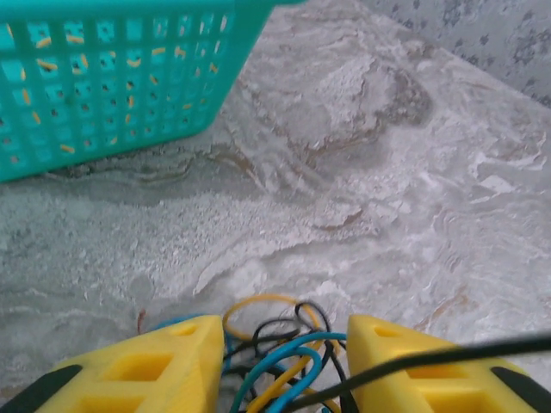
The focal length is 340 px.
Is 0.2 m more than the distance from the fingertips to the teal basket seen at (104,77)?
Yes
